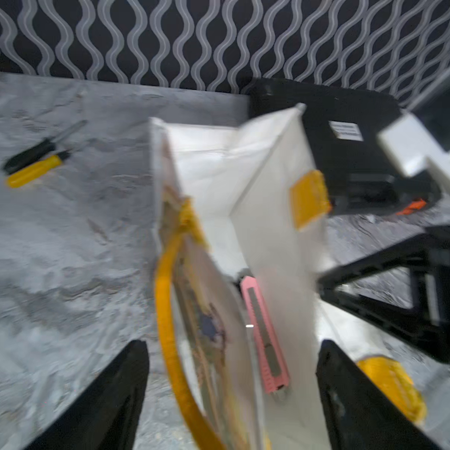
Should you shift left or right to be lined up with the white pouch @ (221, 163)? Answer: Left.
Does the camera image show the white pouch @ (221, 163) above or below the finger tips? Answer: Above.
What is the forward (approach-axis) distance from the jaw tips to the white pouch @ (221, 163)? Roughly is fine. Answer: 0.19 m.
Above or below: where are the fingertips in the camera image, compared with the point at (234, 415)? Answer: Above.
